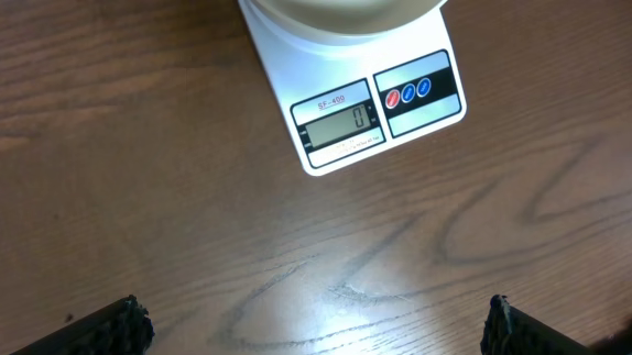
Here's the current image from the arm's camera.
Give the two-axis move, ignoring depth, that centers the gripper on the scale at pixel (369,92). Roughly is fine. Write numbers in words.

Forty millimetres to the right, twenty-one millimetres up

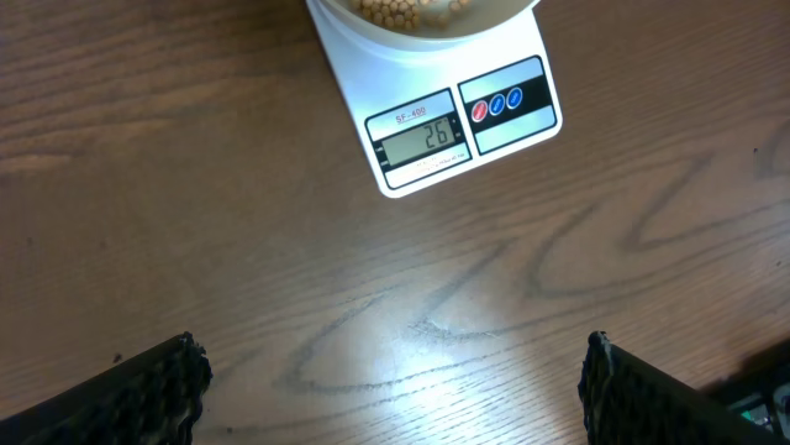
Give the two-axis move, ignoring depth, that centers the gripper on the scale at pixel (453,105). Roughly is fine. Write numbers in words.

Forty millimetres to the right, twenty millimetres up

